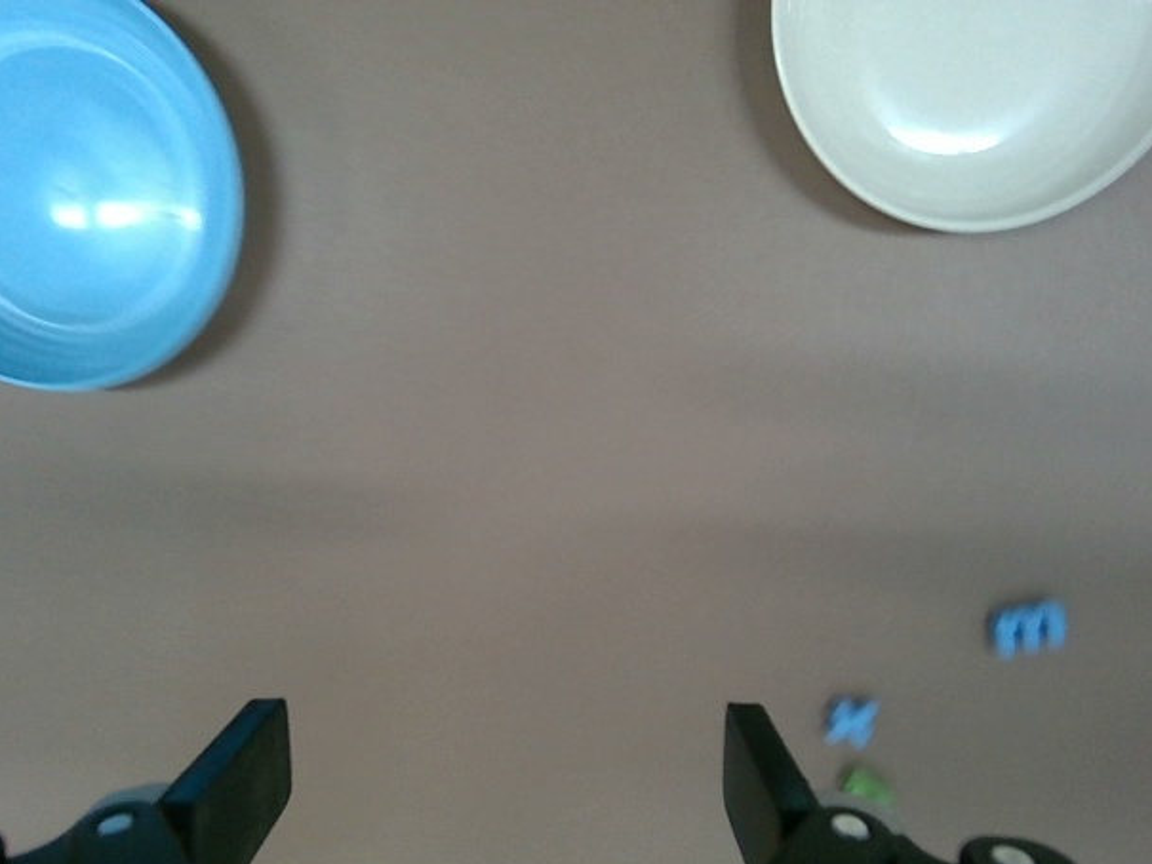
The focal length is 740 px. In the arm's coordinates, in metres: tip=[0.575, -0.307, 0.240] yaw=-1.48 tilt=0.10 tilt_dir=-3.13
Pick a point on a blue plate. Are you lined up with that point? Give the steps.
Blue plate: at (79, 189)
Spot straight below the gripper: (537, 497)
Error right in the image ≈ -0.226 m
Error up in the image ≈ 0.164 m
Image right, in the arm's axes = (cos(yaw), sin(yaw)) = (cos(-1.48), sin(-1.48)) = (0.091, -0.996)
Image up, in the arm's axes = (-sin(yaw), cos(yaw)) = (0.996, 0.091)
Move = error right × image right + error up × image up = -0.226 × (0.091, -0.996) + 0.164 × (0.996, 0.091) = (0.143, 0.240) m
Target = tip + move = (0.575, -0.307) + (0.143, 0.240) = (0.718, -0.067) m
Length of the move = √(0.143² + 0.240²) = 0.279 m
Lined up (within 0.02 m)? 0.279 ≥ 0.02, so no
